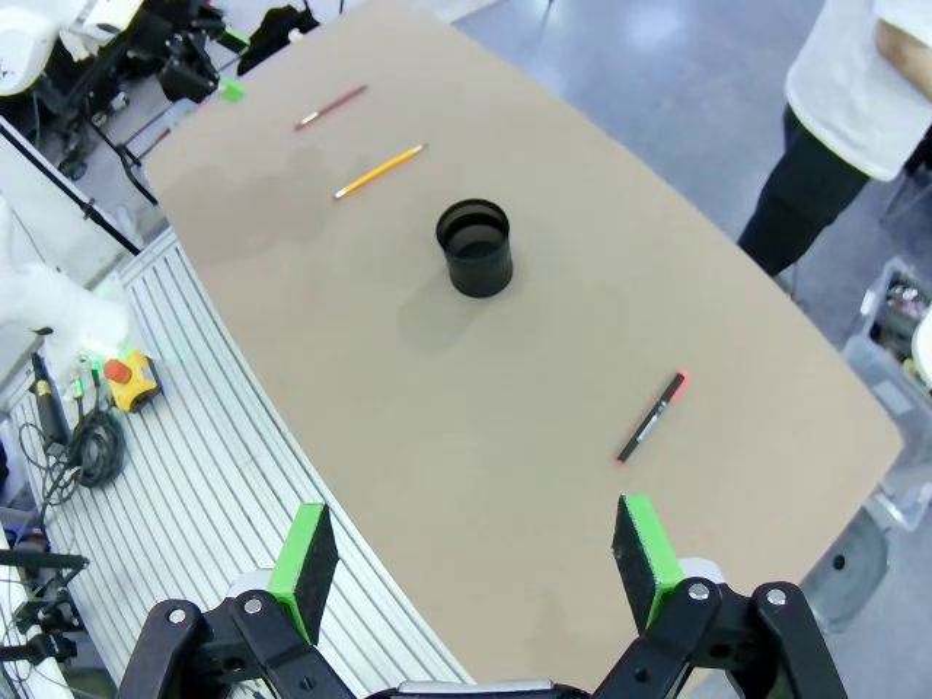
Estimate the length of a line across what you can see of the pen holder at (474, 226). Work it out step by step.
Real size ≈ 12.1 cm
Edge pixels: (470, 199), (478, 298)
Apparent size = sqrt((478 - 470)^2 + (298 - 199)^2) = 99 px
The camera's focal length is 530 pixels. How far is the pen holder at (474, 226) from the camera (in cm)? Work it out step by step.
Depth = focal length * real size / apparent size = 530 * 12.1 / 99 = 64.8 cm
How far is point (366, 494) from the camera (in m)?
0.597
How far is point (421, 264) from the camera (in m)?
0.680
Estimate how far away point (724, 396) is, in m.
0.580
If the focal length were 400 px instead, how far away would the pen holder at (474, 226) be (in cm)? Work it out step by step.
Depth = focal length * real size / apparent size = 400 * 12.1 / 99 = 48.9 cm
